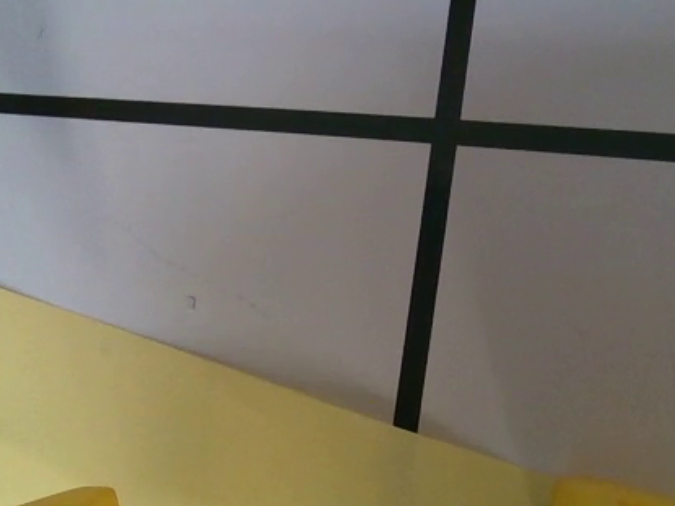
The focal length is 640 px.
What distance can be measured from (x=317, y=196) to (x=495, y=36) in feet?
0.120

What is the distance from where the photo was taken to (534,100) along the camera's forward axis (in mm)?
98

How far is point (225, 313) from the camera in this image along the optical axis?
109 mm

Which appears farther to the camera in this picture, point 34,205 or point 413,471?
point 34,205

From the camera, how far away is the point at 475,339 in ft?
0.321

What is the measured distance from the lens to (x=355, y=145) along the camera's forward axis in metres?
0.105

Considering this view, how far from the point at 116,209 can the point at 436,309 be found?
60mm

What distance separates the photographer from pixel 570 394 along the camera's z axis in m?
0.094

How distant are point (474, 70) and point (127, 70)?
0.062 m

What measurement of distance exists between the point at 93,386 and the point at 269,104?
60 mm

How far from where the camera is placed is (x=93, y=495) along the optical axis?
84 millimetres

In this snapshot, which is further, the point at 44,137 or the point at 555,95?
the point at 44,137

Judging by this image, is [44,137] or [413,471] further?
[44,137]

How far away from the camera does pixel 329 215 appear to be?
0.345 feet

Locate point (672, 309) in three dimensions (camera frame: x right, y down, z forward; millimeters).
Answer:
(47, 8, 91)

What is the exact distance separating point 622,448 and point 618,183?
1.50 inches

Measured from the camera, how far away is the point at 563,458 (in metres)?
0.094

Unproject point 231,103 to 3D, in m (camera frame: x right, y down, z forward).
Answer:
(-0.018, -0.026, 0.111)

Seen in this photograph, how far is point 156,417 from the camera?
0.365ft

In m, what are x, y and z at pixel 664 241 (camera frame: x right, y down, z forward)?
(0.046, -0.002, 0.092)

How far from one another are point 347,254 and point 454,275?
0.017 metres
